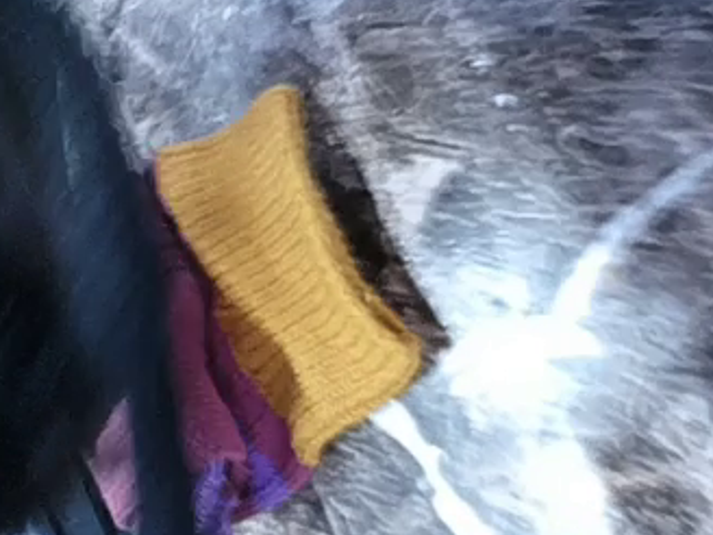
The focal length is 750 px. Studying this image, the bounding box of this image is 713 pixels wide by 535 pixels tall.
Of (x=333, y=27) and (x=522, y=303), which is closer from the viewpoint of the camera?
(x=522, y=303)

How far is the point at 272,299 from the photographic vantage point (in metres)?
0.152

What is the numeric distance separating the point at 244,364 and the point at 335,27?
0.076m

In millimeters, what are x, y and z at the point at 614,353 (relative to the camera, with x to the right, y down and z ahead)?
(44, 15, 122)

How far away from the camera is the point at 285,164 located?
15.2cm

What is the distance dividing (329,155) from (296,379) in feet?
0.157

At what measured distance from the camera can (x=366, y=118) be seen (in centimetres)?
15.4

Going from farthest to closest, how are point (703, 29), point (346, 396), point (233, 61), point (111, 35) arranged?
1. point (111, 35)
2. point (233, 61)
3. point (346, 396)
4. point (703, 29)

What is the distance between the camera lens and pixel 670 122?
0.117 metres

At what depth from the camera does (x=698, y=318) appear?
113 millimetres

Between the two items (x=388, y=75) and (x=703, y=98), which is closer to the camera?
(x=703, y=98)

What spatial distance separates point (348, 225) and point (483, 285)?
1.33 inches

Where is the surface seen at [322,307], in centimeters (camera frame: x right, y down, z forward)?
(-0.7, 0.8, 14.6)

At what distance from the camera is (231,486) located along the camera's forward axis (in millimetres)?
148

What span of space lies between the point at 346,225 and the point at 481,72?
0.138ft

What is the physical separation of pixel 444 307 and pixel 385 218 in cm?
2.2

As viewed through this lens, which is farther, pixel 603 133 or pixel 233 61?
pixel 233 61

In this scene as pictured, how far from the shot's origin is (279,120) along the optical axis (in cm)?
15.5

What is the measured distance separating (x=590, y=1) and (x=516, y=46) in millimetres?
17

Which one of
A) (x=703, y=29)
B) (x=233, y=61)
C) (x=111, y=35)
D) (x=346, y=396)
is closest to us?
(x=703, y=29)

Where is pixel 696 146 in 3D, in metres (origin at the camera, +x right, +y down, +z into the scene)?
(0.056, -0.021, 0.114)

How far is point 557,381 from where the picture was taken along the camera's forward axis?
0.420 ft

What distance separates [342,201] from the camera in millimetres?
157
